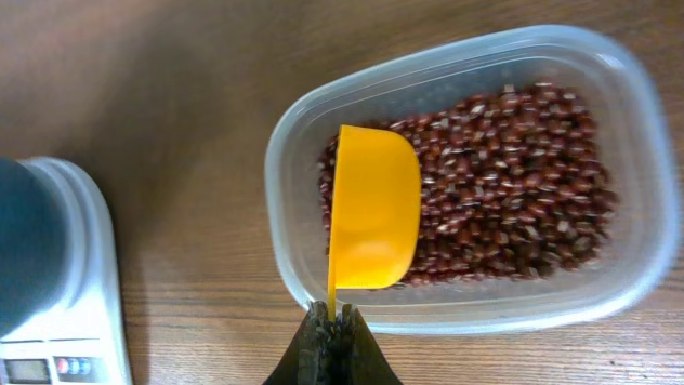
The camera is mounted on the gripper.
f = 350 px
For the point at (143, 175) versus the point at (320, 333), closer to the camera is the point at (320, 333).
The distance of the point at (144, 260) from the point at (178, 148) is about 10.0 centimeters.
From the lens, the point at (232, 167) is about 27.1 centimeters away.
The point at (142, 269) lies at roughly 29.9 centimeters from the camera.
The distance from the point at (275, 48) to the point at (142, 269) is 21.6 centimeters.
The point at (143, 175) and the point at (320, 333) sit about 28.7 centimeters from each other.
